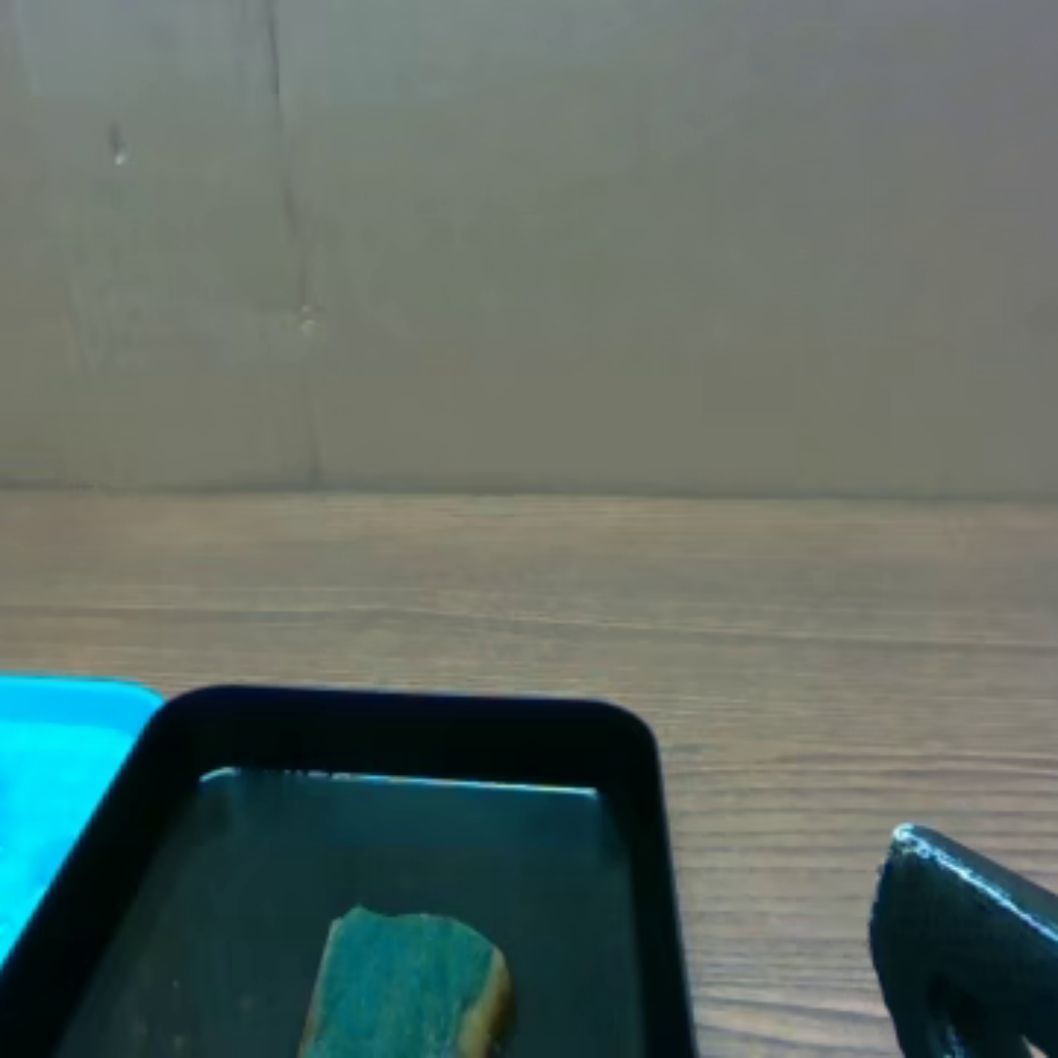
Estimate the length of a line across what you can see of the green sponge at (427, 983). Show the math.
Actual size ~ 5.4 cm
Opposite edges: (315, 983), (509, 983)
Apparent size = 509 - 315 = 194 px
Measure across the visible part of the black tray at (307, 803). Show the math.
Actual size ~ 19.2 cm
Opposite edges: (63, 872), (671, 872)
Apparent size = 671 - 63 = 608 px
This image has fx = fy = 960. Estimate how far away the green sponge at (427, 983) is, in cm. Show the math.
Depth = focal length * actual size / apparent size = 960 * 5.4 / 194 = 26.7 cm
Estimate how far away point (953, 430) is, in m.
0.587
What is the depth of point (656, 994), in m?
0.279
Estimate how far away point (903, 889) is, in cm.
8.9
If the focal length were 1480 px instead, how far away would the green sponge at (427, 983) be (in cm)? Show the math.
Depth = focal length * actual size / apparent size = 1480 * 5.4 / 194 = 41.2 cm
